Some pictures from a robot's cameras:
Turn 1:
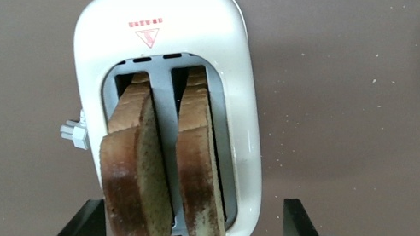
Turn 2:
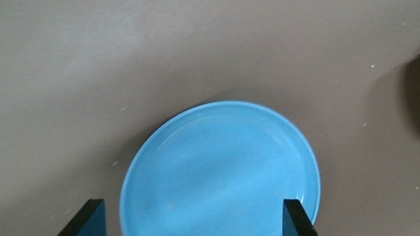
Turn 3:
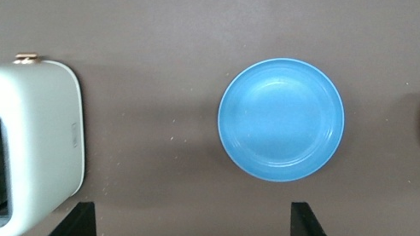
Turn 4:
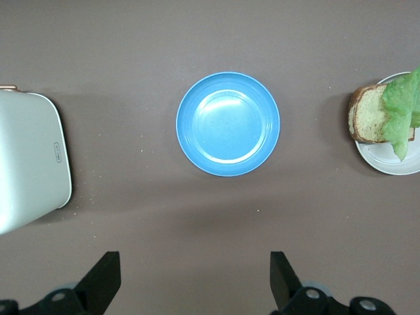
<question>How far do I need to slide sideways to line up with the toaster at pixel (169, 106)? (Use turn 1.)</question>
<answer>left by 23 millimetres</answer>
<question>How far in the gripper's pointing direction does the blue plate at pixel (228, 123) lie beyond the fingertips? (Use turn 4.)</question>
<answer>346 millimetres</answer>
